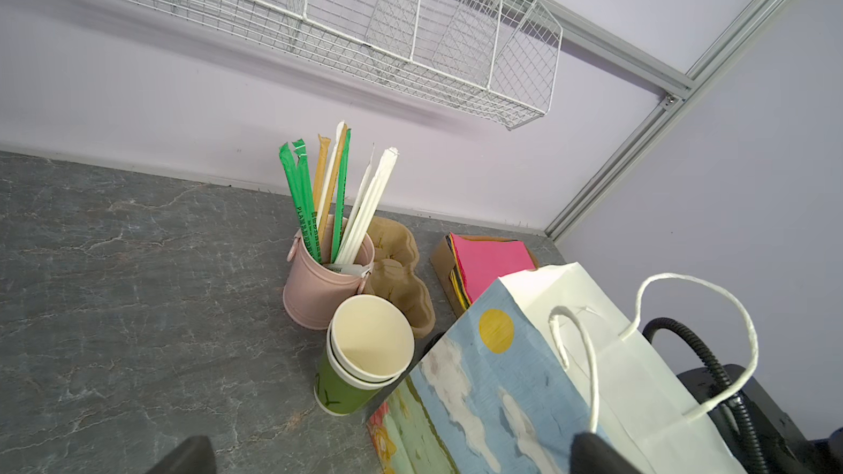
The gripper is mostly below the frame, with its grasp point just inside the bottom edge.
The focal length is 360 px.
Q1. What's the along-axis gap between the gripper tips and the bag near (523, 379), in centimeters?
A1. 12.4 cm in the pointing direction.

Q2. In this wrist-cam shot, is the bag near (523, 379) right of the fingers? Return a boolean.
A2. true

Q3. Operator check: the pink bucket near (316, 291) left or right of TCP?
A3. Confirmed: left.

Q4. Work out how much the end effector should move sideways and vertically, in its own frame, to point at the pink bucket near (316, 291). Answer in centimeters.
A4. It's 8.0 cm to the left and 15.1 cm down in the gripper's frame.

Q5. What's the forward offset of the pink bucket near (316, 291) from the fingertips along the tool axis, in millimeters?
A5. Close to 316 mm.

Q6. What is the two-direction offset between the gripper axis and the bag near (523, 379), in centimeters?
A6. The sideways and vertical offset from the gripper's axis to the bag near (523, 379) is 9.8 cm to the right and 9.7 cm down.

